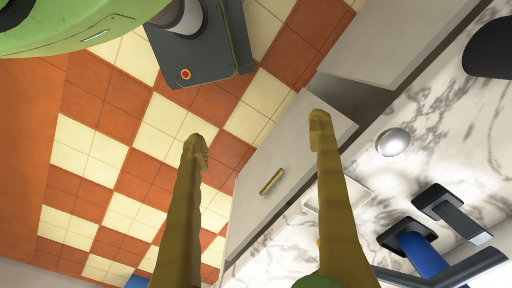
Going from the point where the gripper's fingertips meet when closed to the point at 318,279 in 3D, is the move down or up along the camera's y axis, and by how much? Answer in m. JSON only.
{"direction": "down", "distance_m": 0.047}

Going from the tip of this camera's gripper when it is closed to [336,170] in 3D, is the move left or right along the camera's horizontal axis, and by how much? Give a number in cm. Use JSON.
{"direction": "right", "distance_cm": 4.0}

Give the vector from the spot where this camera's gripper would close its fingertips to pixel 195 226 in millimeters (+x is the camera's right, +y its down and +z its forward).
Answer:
(-29, 49, -88)

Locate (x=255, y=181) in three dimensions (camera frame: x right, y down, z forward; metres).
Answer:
(-0.003, 0.202, 0.975)

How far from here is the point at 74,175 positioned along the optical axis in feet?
4.84

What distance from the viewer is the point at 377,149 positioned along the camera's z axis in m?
0.40

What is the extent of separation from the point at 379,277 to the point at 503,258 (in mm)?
210

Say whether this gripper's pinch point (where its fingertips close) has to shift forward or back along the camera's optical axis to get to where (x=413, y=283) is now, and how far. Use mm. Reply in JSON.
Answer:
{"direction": "forward", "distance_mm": 194}

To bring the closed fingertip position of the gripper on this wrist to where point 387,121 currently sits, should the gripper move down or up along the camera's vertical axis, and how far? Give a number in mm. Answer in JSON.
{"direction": "up", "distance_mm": 38}

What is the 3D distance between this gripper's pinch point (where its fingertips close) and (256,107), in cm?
107.8

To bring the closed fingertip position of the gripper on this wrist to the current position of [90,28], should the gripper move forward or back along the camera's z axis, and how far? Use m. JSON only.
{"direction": "forward", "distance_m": 0.047}

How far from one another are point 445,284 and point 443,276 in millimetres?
13

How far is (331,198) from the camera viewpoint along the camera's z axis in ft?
0.25

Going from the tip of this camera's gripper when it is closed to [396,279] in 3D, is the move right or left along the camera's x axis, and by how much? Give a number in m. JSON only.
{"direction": "right", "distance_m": 0.299}

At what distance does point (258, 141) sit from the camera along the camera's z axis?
133.7cm

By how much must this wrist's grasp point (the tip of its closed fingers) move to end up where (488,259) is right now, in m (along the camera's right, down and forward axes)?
(0.429, 0.224, 0.161)

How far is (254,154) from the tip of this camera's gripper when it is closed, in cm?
109.9

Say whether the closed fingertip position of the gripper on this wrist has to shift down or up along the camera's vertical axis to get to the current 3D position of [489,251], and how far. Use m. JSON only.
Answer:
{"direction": "down", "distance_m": 0.213}

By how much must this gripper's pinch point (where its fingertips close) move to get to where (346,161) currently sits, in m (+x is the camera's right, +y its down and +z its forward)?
(0.220, 0.053, 0.268)
